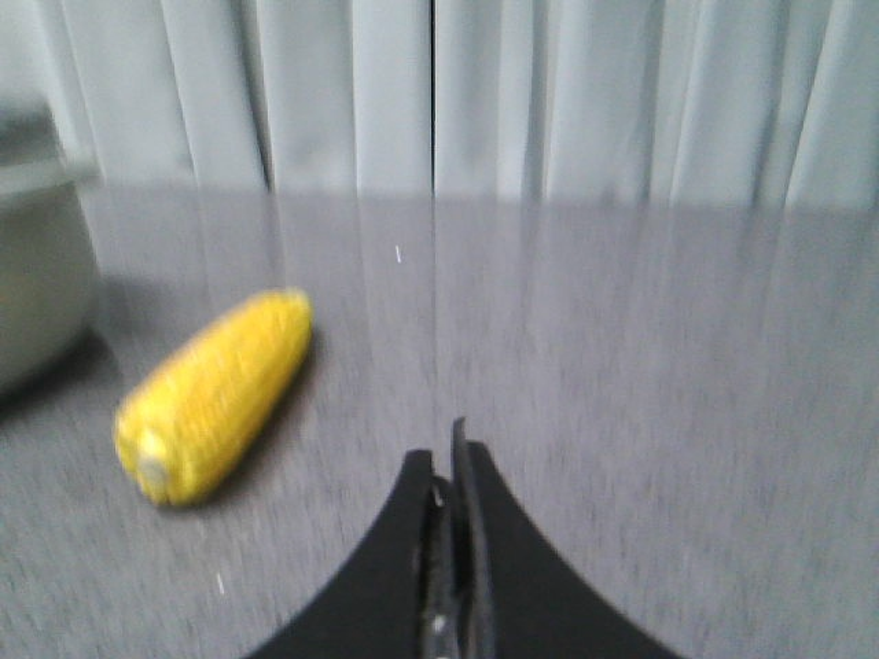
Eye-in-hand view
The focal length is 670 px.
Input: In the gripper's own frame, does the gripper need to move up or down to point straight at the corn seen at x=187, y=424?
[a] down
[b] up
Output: [a]
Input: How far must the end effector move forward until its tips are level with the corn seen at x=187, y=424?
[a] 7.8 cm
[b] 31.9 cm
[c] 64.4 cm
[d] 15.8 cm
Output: [d]
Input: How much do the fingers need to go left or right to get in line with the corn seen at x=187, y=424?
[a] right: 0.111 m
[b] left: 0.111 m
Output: [b]
